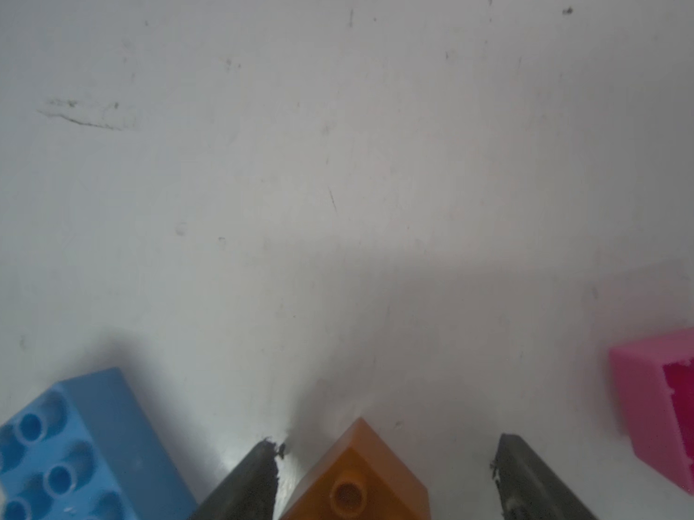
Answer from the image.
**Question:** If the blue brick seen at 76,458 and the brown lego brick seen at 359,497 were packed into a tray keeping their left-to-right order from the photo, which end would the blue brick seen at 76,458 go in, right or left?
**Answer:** left

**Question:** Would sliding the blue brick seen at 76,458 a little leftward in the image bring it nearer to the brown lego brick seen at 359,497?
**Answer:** no

